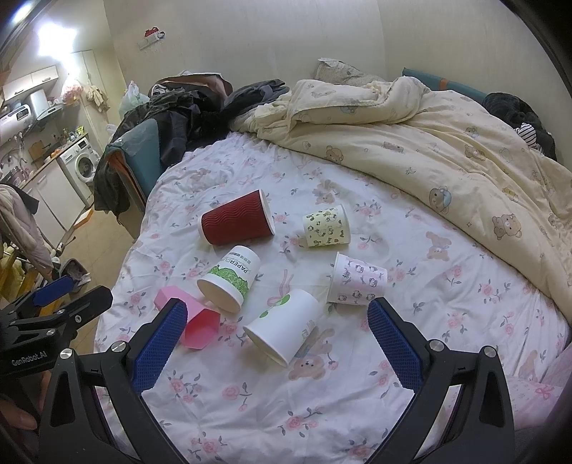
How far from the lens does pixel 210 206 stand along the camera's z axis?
494 millimetres

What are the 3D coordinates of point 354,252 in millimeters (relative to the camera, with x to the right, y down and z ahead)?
(125, 24, 342)

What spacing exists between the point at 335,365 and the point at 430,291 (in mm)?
170

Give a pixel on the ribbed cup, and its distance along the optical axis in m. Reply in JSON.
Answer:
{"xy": [236, 221], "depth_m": 0.360}

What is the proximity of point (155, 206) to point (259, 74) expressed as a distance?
4.452 ft

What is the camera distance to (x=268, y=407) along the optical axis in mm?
196

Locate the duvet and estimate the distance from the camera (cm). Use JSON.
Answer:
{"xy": [447, 149], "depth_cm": 40.2}

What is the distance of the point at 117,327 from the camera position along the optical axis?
10.71 inches

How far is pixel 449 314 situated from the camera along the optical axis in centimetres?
21.8

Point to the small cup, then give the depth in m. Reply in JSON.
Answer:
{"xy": [326, 225], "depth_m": 0.332}

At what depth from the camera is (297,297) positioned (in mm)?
249

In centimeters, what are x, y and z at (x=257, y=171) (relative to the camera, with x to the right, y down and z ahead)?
(-5.1, -17.8, 57.2)

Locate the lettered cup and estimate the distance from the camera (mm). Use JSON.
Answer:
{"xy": [229, 280], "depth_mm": 274}

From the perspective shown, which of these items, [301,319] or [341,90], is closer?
[301,319]

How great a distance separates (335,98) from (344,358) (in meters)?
0.570

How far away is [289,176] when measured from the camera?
54.2 centimetres

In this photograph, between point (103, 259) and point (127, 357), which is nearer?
point (127, 357)

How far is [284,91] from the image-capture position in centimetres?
89.1

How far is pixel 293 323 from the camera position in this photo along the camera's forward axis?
0.226 meters

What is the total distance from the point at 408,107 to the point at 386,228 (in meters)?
0.467

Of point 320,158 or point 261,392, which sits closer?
point 261,392

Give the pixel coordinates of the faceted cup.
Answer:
[195,321]

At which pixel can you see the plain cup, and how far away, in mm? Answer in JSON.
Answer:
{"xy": [282, 327], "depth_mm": 220}
